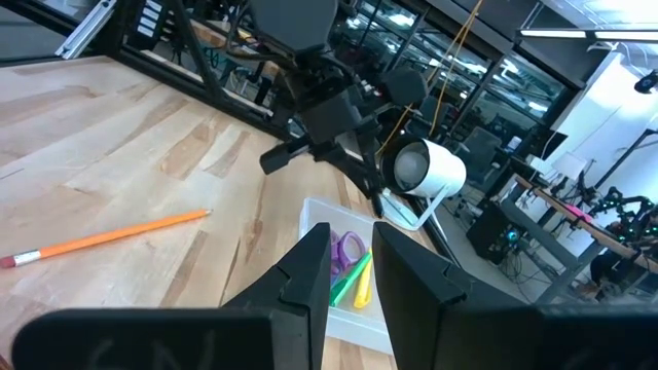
Tell me the distance from the viewpoint to the orange pencil.
Answer:
About 23.5 cm from the camera.
Check whether the box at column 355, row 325 sits less than 40 cm away from the jaw tips.
Answer:
yes
Horizontal alignment with the orange pencil requires moving which way, left or right?
Answer:
I'd say left.
In the wrist cam view, is the orange pencil up or down from where the gripper points, and by how much?
Answer:
7.6 cm down.
